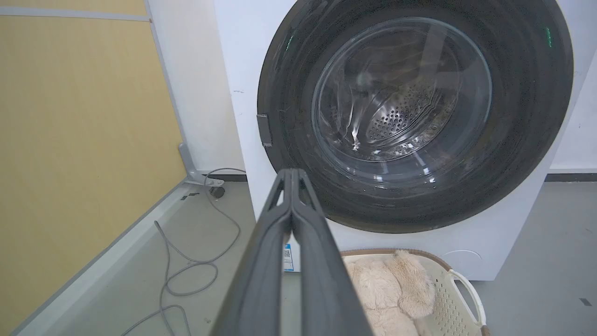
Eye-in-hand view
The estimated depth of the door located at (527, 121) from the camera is 14 inches.
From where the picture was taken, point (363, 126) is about 19 inches away.
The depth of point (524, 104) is 13 inches.
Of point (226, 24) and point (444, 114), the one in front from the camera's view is point (226, 24).
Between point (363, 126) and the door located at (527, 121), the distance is 10 inches.
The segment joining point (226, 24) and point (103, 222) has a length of 30 inches.
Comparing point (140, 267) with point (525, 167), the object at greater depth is point (140, 267).
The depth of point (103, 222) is 29 inches.
